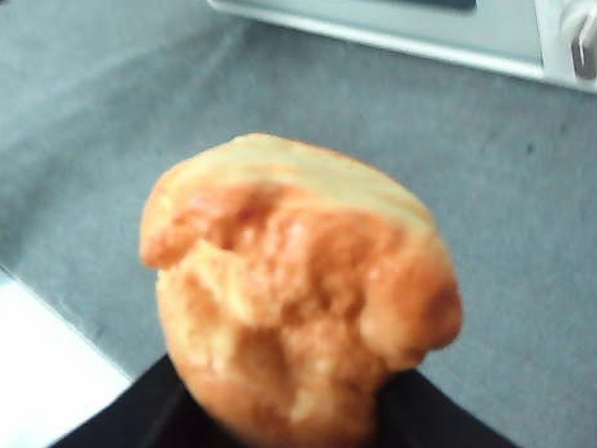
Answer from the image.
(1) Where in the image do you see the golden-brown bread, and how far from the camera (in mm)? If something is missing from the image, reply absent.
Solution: column 295, row 289, 79 mm
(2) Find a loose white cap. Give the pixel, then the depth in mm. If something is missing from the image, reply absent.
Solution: absent
